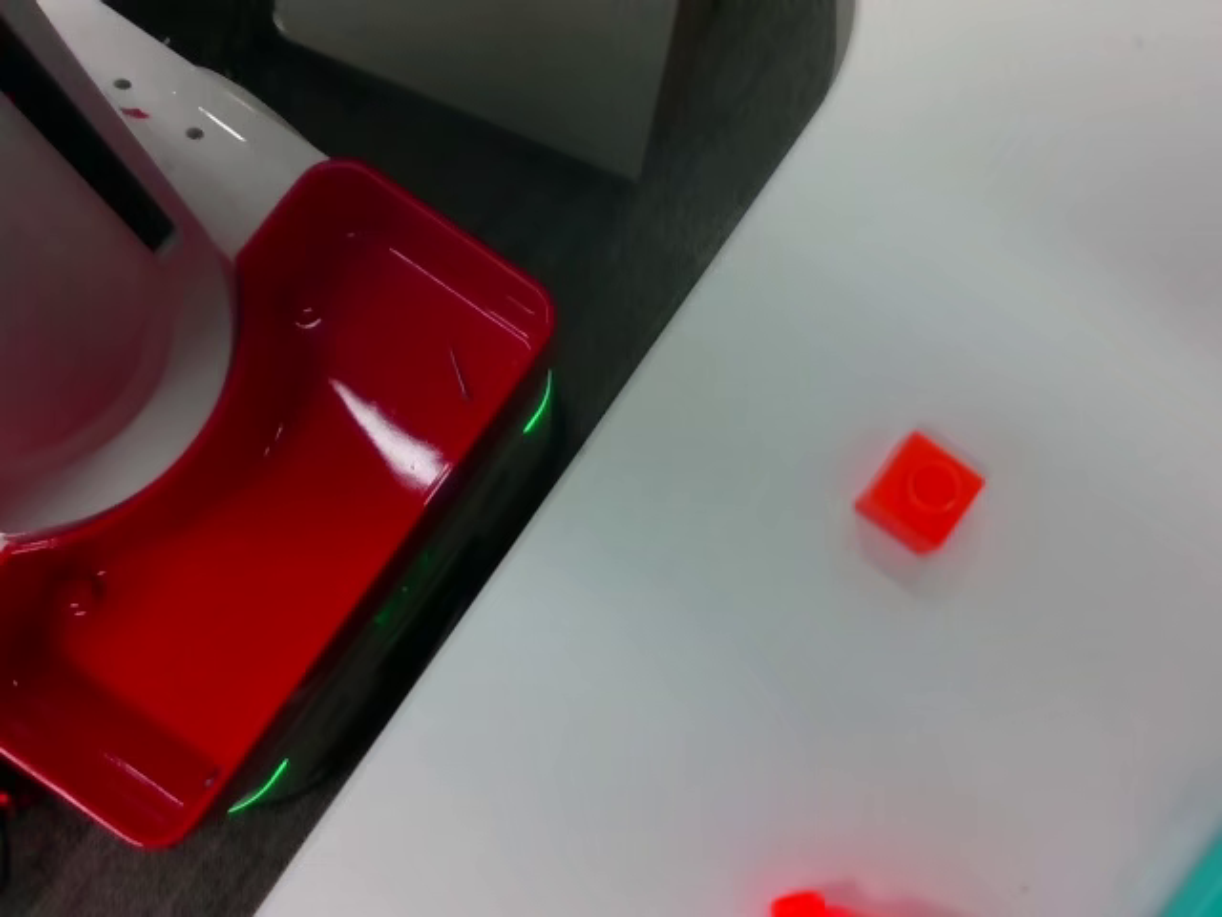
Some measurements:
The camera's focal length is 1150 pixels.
**Question:** Distance of the red square block from the lens? Answer in cm. Just the number.
**Answer:** 20

**Question:** Checking: how far is the red shell from my camera right now? Answer in cm. Just the number.
**Answer:** 72

**Question:** Report the point-to-point distance between the red square block seen at (919, 491) and the red shell seen at (287, 572). Answer in cm. Just the number.
**Answer:** 58

